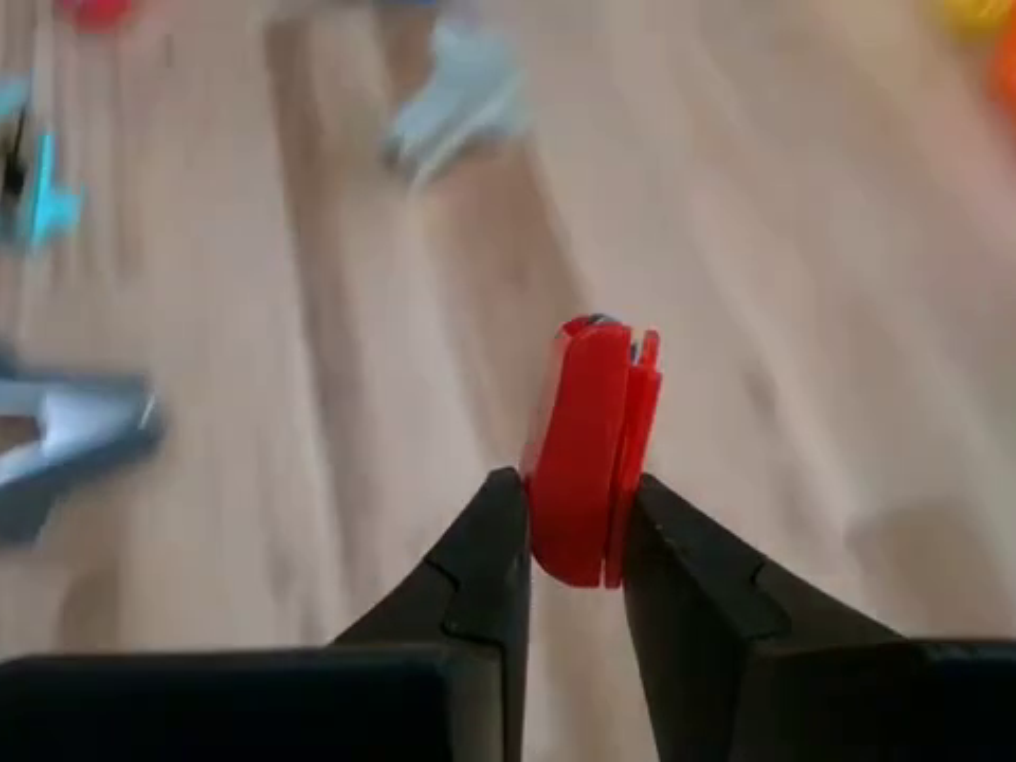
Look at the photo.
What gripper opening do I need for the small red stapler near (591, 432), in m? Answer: 0.016 m
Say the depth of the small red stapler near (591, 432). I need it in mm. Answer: 97 mm
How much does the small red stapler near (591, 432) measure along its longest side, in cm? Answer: 3.9 cm
